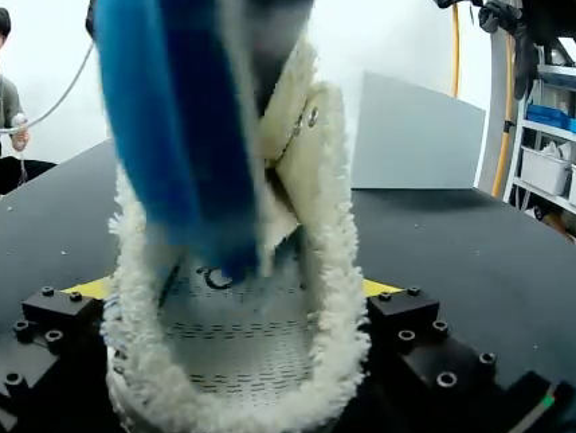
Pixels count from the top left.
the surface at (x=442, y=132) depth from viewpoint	36 cm
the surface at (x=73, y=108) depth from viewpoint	116 cm
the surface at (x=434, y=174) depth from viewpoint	39 cm
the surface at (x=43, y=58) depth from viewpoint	97 cm
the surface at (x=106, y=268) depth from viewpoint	13 cm
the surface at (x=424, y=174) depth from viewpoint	38 cm
